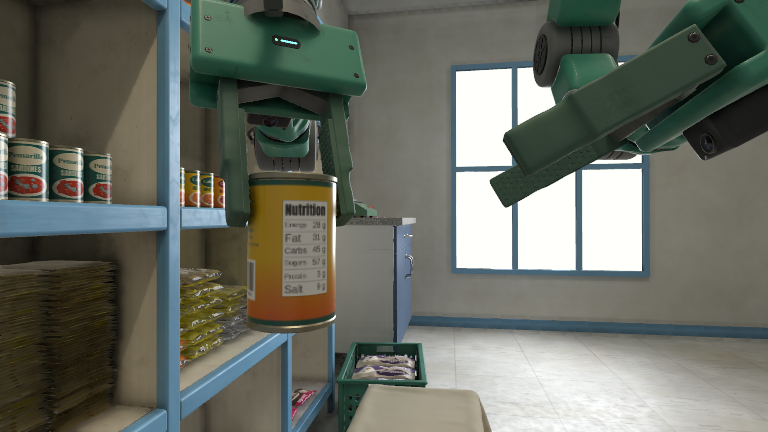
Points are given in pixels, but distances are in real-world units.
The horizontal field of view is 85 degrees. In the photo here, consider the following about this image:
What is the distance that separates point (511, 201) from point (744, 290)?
12.255 ft

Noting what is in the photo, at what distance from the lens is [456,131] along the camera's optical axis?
3.315m

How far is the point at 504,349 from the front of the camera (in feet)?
9.022

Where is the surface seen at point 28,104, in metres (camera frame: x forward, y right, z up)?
(0.806, -0.687, 0.215)

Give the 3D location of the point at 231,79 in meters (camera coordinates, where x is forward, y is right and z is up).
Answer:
(0.257, -0.094, 0.084)

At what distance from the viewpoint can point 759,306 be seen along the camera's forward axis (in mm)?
2988

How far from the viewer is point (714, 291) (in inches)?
119.40

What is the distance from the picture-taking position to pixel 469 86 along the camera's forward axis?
3.300 metres

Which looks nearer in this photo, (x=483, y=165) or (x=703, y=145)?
(x=703, y=145)

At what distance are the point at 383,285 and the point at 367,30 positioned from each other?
2.267 metres

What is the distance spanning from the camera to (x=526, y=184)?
288 millimetres

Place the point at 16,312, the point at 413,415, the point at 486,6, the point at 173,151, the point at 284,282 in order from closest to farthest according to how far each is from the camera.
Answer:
1. the point at 284,282
2. the point at 16,312
3. the point at 173,151
4. the point at 413,415
5. the point at 486,6

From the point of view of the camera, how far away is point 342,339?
2.227 m

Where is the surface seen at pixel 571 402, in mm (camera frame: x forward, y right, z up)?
(1962, 882, -877)

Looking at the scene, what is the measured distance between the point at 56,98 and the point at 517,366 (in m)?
2.424

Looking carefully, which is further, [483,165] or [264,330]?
[483,165]

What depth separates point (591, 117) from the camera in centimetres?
18.2

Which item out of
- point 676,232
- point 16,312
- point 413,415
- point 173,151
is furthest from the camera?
point 676,232

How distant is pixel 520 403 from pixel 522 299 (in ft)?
4.521

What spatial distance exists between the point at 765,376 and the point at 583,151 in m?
2.934

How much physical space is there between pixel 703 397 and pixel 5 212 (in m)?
2.654

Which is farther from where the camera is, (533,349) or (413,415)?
(533,349)

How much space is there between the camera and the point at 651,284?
10.163 ft
